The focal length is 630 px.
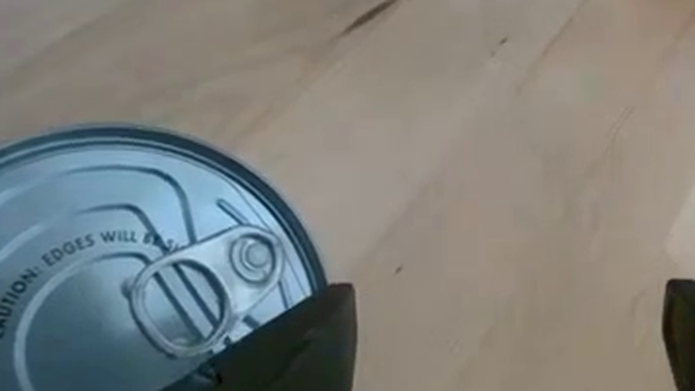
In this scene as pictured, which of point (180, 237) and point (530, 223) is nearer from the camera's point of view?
point (180, 237)

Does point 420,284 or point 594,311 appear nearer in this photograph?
point 420,284

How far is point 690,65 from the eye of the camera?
0.910 feet

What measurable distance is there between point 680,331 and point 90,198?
0.11m

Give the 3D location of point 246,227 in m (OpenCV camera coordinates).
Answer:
(-0.021, 0.007, 0.144)

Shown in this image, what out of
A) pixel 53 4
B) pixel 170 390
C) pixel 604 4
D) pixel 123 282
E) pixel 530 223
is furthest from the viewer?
pixel 604 4

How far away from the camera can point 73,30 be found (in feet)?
0.55

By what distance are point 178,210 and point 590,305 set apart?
0.15 metres

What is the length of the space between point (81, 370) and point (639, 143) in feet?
0.72

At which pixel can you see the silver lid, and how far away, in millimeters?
(38,286), 126 millimeters

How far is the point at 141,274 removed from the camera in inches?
5.27

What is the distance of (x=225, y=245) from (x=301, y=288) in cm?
2.0

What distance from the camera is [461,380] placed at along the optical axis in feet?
0.64

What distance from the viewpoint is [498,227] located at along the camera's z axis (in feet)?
0.69

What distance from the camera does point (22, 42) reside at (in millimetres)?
161

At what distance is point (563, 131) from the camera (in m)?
0.23

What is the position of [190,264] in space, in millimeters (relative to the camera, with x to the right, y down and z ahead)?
(-32, 14, 138)

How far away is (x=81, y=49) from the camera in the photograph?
16.6 centimetres
